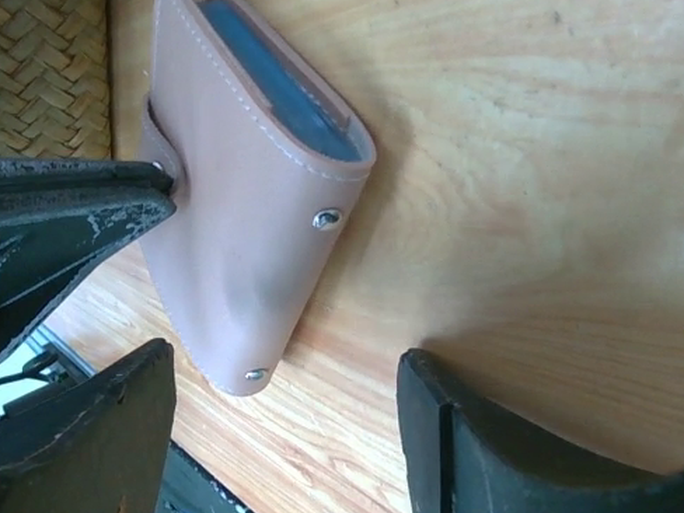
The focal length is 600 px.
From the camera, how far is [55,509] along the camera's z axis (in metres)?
0.076

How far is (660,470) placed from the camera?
10.8 centimetres

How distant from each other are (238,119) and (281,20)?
28 millimetres

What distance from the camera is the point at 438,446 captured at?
0.316 feet

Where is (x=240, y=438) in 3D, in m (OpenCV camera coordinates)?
(-0.046, 0.082, 0.267)

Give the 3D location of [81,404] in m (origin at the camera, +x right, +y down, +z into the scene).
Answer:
(-0.043, 0.025, 0.097)

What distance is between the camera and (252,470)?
0.893 feet

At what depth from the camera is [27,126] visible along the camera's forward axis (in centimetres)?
21.4

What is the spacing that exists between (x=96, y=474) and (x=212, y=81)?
0.295 ft

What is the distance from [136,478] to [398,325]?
0.071 meters

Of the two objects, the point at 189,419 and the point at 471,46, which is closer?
the point at 471,46

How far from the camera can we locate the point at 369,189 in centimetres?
14.1

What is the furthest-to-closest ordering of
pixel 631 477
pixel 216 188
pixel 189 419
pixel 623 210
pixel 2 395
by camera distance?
pixel 2 395 > pixel 189 419 > pixel 216 188 > pixel 623 210 > pixel 631 477

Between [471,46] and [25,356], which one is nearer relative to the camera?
[471,46]

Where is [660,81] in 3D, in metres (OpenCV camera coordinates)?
(0.044, -0.024, 0.086)

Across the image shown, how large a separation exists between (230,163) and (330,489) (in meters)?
0.132

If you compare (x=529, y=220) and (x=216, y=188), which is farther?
(x=216, y=188)

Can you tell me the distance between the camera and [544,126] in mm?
102

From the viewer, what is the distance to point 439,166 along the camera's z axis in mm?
122

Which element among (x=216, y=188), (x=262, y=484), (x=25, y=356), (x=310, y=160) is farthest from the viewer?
(x=25, y=356)

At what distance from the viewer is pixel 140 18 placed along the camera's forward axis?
19.6 centimetres

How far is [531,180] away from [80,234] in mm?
112

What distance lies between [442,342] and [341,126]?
5.4cm
